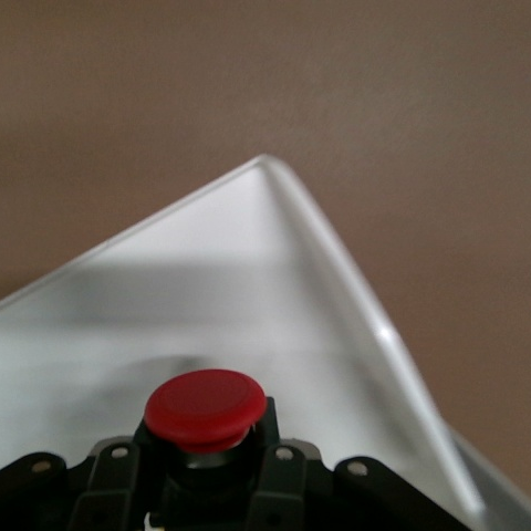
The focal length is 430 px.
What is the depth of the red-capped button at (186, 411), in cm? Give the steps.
Real span ≈ 3.6 cm
Endpoints: (145, 411), (263, 411)
Span in the image = 263 − 145 = 118 px
Depth = focal length × real span ÷ span in the image = 430 × 3.6 ÷ 118 = 13.1 cm
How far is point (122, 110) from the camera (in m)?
0.315
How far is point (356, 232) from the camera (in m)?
0.339
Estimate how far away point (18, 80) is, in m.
0.307
